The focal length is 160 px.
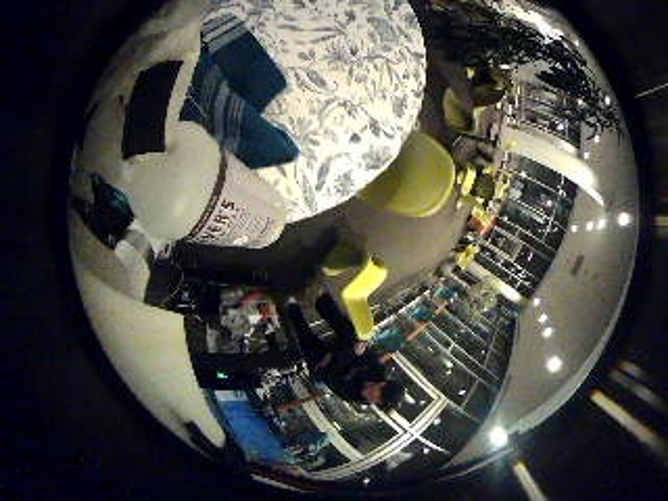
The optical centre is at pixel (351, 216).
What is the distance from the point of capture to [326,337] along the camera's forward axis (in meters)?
2.226

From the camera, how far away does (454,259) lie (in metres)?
4.742

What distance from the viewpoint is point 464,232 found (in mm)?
4484

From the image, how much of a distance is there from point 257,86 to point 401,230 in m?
2.256

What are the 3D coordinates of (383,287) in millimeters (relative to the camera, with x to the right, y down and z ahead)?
(521, 1425, 2717)

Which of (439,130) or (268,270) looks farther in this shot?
(439,130)

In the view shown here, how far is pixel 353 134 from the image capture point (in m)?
0.393

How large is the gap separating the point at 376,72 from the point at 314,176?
0.337m

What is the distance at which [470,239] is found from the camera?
4.493 meters

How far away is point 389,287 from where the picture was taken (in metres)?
2.853

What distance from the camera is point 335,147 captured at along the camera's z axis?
0.382 meters

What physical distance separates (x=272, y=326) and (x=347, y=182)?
4.600ft

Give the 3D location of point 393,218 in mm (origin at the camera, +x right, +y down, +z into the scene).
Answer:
(497, 104, 1999)

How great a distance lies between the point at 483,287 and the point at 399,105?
596.8 centimetres

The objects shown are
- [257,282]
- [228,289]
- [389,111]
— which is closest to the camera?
[389,111]

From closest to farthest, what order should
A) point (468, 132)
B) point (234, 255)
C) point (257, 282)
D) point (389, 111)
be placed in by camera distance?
1. point (389, 111)
2. point (234, 255)
3. point (257, 282)
4. point (468, 132)

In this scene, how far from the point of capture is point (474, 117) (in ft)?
5.071

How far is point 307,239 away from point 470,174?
252.9 cm

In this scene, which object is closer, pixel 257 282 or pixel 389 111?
pixel 389 111

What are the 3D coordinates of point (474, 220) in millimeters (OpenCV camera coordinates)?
(3562, 304, 3971)

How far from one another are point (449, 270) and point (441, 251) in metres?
1.475

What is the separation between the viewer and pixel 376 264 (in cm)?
149.5
